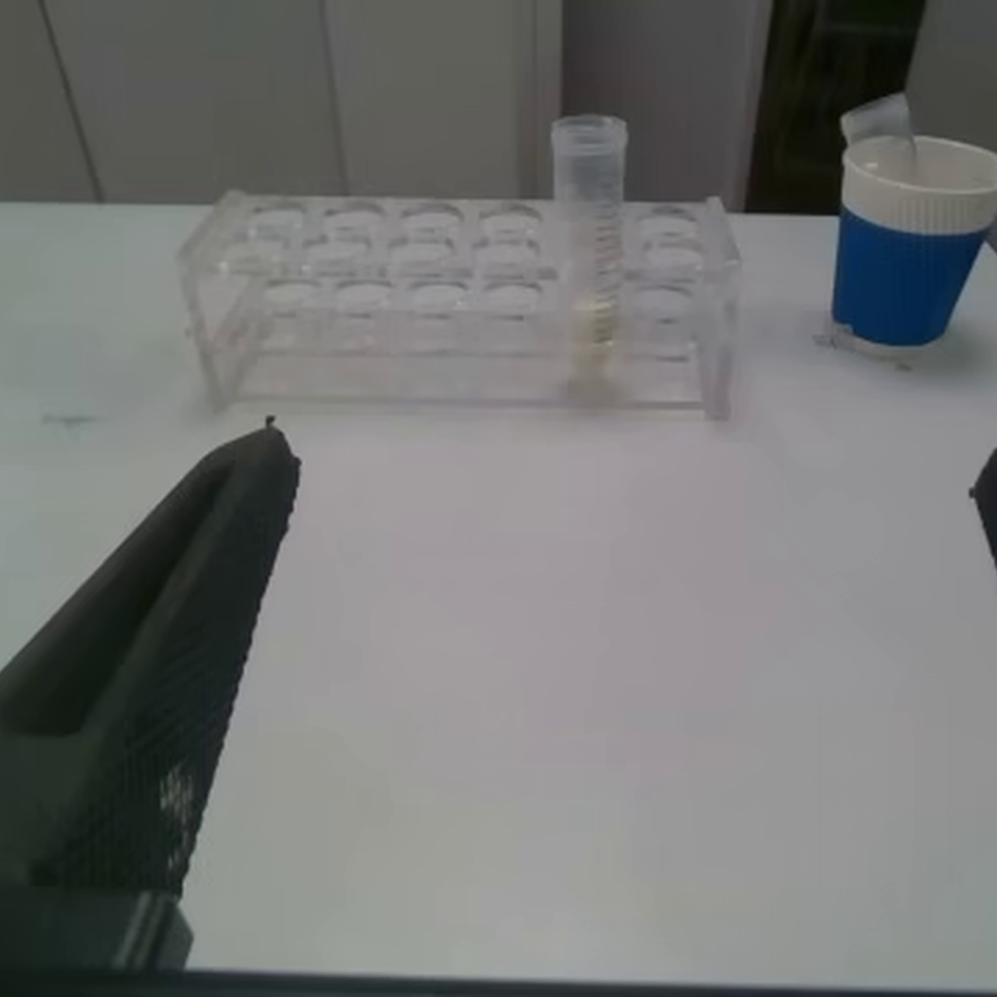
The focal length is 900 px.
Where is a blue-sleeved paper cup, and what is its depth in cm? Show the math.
Position in the image: (920, 198)
Opposite edges: (913, 350), (931, 140)
Apparent size = √((931 − 913)² + (350 − 140)²) = 211 px
Real size ≈ 10.1 cm
Distance = focal length × real size / apparent size = 900 × 10.1 / 211 = 43.1 cm
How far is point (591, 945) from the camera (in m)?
0.23
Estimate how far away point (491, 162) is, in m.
1.11
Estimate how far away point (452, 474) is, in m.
0.38
